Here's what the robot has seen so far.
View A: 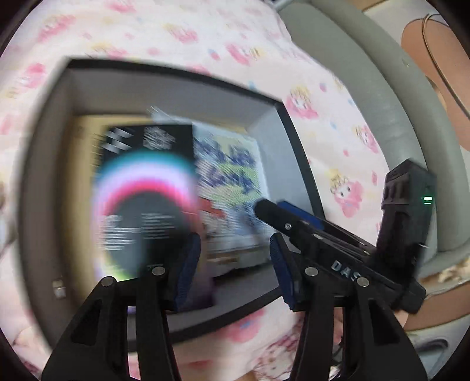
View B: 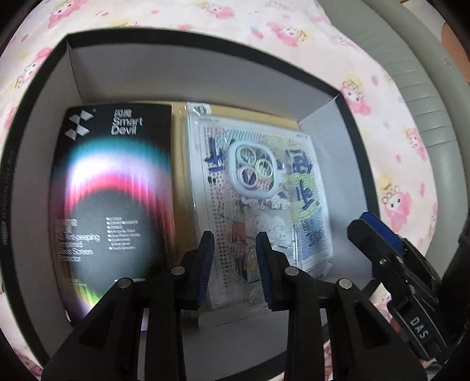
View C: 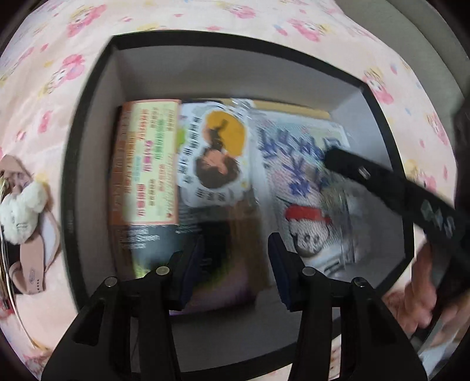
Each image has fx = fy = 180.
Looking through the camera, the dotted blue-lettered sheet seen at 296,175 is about 171 mm away.
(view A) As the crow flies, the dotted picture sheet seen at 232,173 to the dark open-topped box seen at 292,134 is 103 mm.
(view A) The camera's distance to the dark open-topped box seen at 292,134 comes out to 233 mm.
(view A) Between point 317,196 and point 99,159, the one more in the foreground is point 99,159.
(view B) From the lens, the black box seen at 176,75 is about 131 mm away.
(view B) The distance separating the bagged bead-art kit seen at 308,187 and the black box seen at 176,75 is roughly 184 mm.
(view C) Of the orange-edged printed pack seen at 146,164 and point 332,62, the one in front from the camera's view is the orange-edged printed pack seen at 146,164.
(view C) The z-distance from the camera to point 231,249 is 136 mm.
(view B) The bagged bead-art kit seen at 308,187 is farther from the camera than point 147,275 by 94 mm.
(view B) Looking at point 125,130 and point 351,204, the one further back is point 351,204.
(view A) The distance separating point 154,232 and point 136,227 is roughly 16 mm.
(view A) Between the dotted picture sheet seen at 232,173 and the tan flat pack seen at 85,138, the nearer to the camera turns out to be the tan flat pack.
